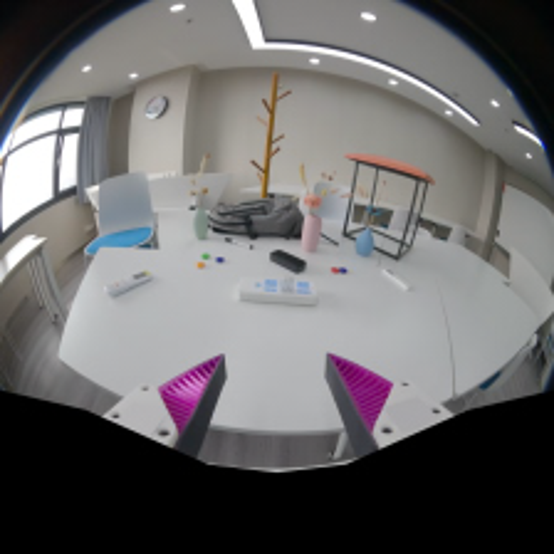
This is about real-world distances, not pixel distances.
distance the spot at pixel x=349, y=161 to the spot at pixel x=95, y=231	13.5 feet
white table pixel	x=372, y=322
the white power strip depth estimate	1.9 feet
